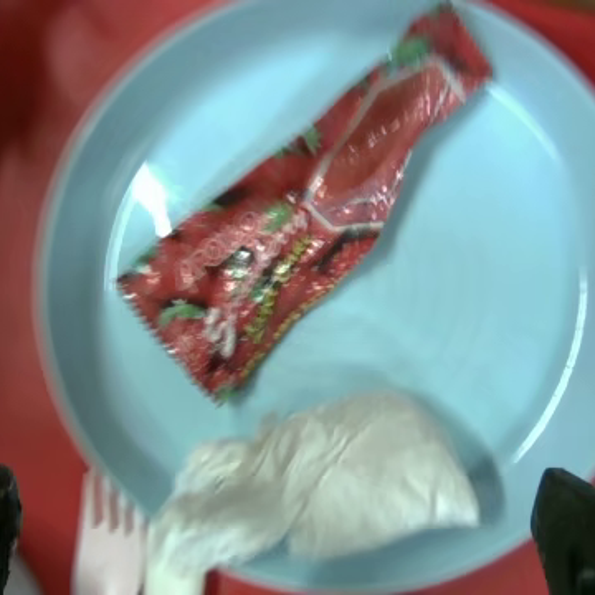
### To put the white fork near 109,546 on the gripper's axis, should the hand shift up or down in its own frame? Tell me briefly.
Move the gripper down.

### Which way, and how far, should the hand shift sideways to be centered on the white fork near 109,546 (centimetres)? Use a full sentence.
With respect to the gripper tips, the lateral displacement of the white fork near 109,546 is 5.8 centimetres to the left.

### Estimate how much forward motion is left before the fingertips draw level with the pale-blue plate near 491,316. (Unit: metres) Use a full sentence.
Along where the gripper points, the separation between its tips and the pale-blue plate near 491,316 is 0.079 metres.

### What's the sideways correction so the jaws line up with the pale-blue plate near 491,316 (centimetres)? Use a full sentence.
The lateral move that lines the hand up with the pale-blue plate near 491,316 is 6.8 centimetres to the right.

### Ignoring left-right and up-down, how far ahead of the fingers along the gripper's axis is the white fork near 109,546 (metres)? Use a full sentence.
Only counting the approach direction, the white fork near 109,546 is forward of the fingertip plane by 0.060 metres.

